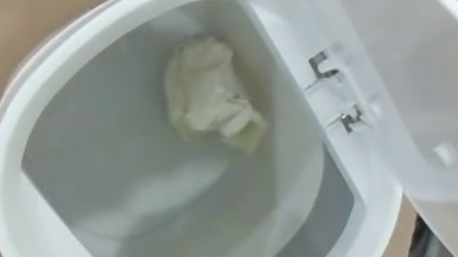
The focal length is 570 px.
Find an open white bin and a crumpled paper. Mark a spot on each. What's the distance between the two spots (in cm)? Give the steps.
Open white bin: pixel (24, 179), depth ≈ 15.7 cm
Crumpled paper: pixel (214, 92), depth ≈ 27.2 cm
Offset across the image ≈ 6.5 cm
Depth offset = 27.2 - 15.7 = 11.5 cm
Distance = √(offset across the image² + depth offset²) = √(6.5² + 11.5²) = 13.2 cm
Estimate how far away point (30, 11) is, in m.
0.262
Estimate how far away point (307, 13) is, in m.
0.169
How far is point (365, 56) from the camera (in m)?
0.149
